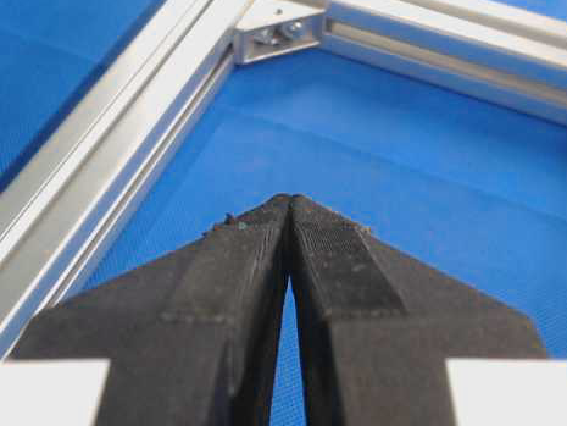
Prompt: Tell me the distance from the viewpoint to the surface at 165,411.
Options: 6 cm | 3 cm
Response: 6 cm

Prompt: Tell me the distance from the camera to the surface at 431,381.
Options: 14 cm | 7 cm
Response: 7 cm

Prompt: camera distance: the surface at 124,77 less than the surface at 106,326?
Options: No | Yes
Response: No

